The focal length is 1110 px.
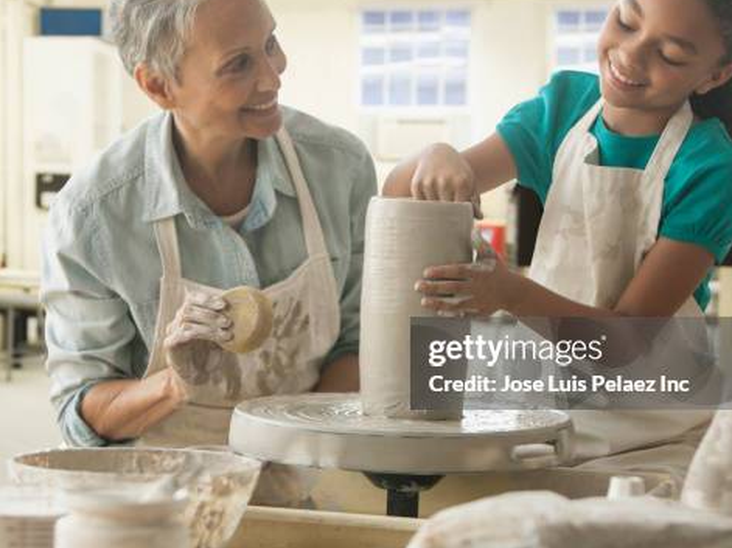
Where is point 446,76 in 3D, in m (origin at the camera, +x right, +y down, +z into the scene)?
(0.71, -1.73, 9.72)

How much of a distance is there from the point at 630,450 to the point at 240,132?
81 centimetres

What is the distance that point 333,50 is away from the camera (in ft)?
32.0

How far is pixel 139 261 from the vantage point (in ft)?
6.09

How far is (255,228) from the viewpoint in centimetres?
192

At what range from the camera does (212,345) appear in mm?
1659

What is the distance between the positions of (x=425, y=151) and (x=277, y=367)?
511mm

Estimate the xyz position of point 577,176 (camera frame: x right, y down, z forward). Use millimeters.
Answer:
(340, -158, 1802)

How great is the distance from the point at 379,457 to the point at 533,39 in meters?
8.62

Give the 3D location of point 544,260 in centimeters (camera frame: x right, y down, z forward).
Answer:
(30, -2, 188)

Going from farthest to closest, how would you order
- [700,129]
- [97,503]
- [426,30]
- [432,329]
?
[426,30], [700,129], [432,329], [97,503]

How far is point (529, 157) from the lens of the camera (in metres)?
1.90

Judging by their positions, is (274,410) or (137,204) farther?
(137,204)

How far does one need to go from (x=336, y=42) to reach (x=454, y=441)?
875 cm

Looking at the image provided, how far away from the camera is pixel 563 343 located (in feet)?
5.63

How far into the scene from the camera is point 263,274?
6.33 ft

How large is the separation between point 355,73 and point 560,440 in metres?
8.58

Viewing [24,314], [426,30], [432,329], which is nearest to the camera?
[432,329]

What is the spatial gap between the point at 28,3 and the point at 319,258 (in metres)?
8.02

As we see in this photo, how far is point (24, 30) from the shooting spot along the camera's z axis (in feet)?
29.5

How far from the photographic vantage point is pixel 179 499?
2.82 feet

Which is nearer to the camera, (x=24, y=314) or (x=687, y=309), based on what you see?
(x=687, y=309)

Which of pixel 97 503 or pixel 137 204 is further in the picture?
pixel 137 204
